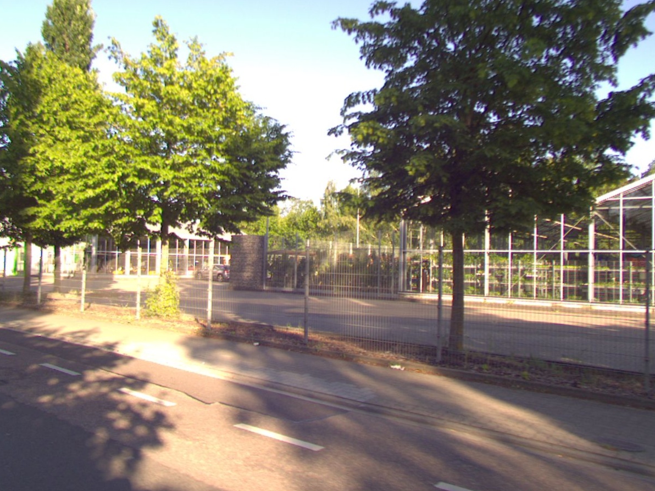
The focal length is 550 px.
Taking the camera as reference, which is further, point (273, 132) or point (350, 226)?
point (350, 226)

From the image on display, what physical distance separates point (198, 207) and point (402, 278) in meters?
13.2

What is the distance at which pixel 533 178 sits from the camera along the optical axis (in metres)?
8.34

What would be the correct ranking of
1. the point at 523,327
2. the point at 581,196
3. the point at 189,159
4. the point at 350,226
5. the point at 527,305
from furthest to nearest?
the point at 350,226 → the point at 527,305 → the point at 523,327 → the point at 189,159 → the point at 581,196

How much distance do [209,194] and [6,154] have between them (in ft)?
26.6

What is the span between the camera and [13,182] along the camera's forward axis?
17.7 m

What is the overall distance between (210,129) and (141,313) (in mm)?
4250

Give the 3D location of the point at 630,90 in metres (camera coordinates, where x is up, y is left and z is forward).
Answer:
(2.08, -4.15, 7.94)

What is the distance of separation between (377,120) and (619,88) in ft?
11.1

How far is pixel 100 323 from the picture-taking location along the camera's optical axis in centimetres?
1070

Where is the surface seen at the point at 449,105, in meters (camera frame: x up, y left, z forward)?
(1.70, -1.50, 6.98)

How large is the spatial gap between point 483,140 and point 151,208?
8825 millimetres

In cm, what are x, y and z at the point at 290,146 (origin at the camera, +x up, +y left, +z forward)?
(231, 89, 1310)

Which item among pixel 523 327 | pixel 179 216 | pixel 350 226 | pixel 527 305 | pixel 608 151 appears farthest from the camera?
pixel 350 226

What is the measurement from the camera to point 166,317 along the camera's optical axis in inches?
446

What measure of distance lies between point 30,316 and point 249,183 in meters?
5.72

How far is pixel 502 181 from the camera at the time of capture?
361 inches

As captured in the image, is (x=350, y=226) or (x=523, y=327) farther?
(x=350, y=226)

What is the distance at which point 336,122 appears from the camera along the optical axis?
1041 centimetres

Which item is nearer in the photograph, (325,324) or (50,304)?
(325,324)

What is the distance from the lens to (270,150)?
12.7 meters

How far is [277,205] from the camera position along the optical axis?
14161 mm

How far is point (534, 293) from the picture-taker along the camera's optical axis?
23.9m
